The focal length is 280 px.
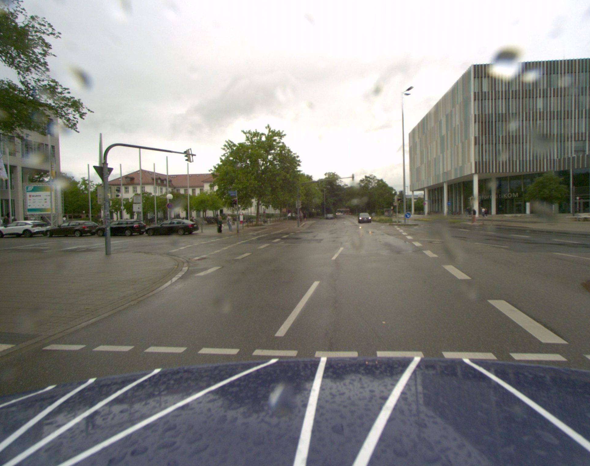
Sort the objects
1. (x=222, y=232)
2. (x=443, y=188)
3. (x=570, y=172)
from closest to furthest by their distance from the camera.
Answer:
(x=222, y=232) < (x=570, y=172) < (x=443, y=188)

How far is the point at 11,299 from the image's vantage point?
262 inches

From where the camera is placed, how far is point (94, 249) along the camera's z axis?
1723 cm

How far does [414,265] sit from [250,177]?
24.6 metres

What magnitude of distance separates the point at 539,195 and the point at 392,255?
35891 mm

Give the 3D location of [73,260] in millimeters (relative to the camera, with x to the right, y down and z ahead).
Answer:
(-9148, 1124, 12757)

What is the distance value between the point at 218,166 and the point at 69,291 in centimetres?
2751

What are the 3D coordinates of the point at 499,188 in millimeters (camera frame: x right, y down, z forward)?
(44170, -9620, 54723)

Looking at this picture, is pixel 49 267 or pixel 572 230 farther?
pixel 572 230

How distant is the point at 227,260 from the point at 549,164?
60685 millimetres

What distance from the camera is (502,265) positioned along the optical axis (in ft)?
23.4

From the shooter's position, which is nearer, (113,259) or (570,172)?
(113,259)

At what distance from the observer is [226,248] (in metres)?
15.0

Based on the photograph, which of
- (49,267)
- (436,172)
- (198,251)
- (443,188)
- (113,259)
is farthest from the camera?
(443,188)

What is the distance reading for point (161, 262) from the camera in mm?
11721

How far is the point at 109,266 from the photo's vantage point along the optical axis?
1078 cm

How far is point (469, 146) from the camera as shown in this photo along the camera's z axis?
159 feet

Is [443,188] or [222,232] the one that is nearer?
[222,232]

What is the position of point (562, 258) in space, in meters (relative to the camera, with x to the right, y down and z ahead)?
(8.13, 0.80, 7.62)

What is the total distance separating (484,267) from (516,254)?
2.64 m

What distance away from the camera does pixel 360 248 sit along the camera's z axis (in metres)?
12.2

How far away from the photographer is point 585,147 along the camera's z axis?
145 feet

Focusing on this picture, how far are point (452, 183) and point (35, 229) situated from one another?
246 feet
